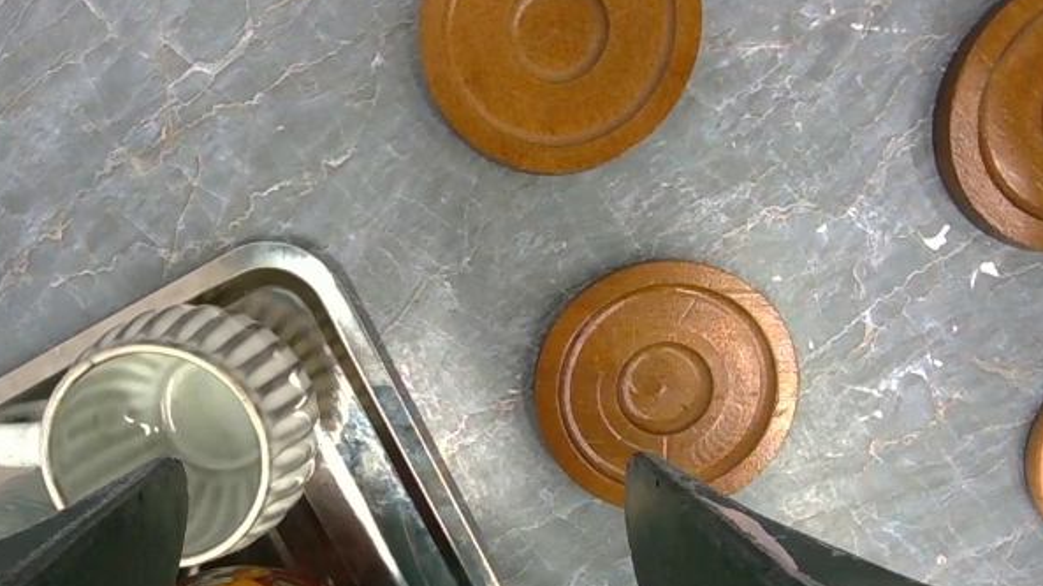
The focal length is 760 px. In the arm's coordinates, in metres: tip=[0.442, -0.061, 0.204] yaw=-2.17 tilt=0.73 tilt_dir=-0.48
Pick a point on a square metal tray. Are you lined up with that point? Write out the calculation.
Square metal tray: pixel (375, 532)
Spot straight below the gripper: (451, 349)
Error right in the picture ≈ -0.035 m
Error up in the picture ≈ -0.087 m
Picture right, in the arm's axes = (cos(yaw), sin(yaw)) = (cos(-2.17), sin(-2.17)) = (-0.564, -0.826)
Picture up, in the arm's axes = (-sin(yaw), cos(yaw)) = (0.826, -0.564)
Move = error right · picture right + error up · picture up = -0.035 · (-0.564, -0.826) + (-0.087) · (0.826, -0.564) = (-0.052, 0.078) m
Target = tip + move = (0.442, -0.061) + (-0.052, 0.078) = (0.390, 0.017) m
Length of the move = √((-0.052)² + 0.078²) = 0.094 m
Lined up (within 0.02 m)? 0.094 ≥ 0.02, so no
